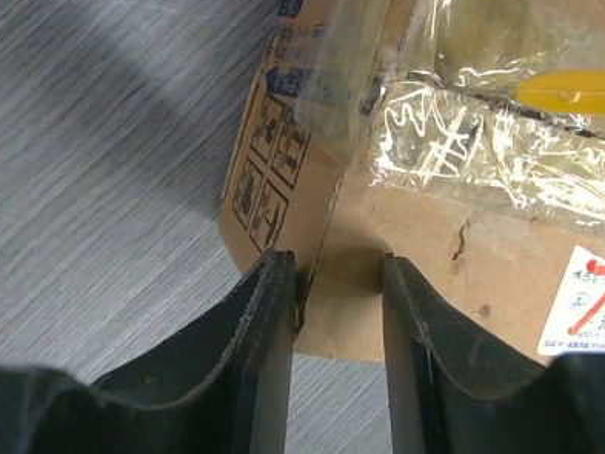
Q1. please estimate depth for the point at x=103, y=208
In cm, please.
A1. About 21.4 cm

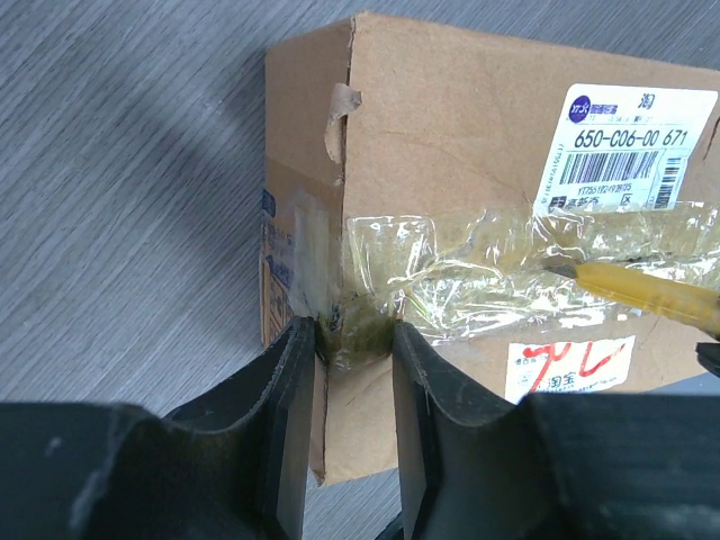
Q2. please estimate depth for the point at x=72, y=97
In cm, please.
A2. About 15.8 cm

